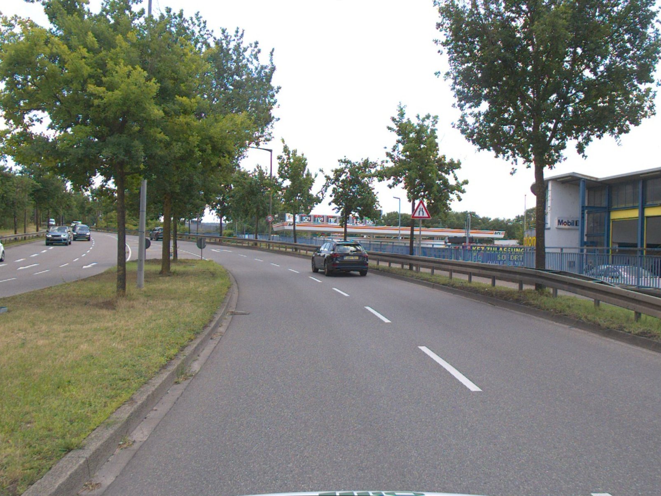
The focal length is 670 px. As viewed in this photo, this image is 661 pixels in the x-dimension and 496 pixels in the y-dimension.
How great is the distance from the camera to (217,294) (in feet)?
55.0

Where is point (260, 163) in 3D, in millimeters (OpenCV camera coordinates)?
(-6861, -7803, 65120)

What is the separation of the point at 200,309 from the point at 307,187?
3886cm

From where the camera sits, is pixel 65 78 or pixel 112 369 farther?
pixel 65 78

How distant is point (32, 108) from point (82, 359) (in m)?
8.85

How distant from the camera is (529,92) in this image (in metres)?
17.2

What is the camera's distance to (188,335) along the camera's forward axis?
9.57m

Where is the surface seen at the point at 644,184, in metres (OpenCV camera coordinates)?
(16.99, -3.24, 35.88)

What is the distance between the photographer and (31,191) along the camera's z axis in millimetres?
69337

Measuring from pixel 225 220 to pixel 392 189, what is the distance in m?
54.3

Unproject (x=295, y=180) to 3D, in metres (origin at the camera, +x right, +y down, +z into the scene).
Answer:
(-2.72, -4.99, 51.37)

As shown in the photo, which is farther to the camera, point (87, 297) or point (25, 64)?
point (87, 297)

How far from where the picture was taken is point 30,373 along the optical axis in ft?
23.3

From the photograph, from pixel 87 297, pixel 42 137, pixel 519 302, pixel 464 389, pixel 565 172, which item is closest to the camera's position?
pixel 464 389

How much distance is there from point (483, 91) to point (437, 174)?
338 inches

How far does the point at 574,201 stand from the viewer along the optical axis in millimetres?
41033

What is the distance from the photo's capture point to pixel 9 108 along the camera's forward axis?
14107mm

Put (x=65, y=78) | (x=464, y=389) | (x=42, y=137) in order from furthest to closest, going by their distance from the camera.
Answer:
(x=65, y=78) > (x=42, y=137) > (x=464, y=389)

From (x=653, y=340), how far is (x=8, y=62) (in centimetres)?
1250

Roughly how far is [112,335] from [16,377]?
9.61 feet

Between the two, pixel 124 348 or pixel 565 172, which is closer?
pixel 124 348

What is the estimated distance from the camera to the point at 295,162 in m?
50.9

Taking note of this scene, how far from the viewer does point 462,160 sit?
1121 inches
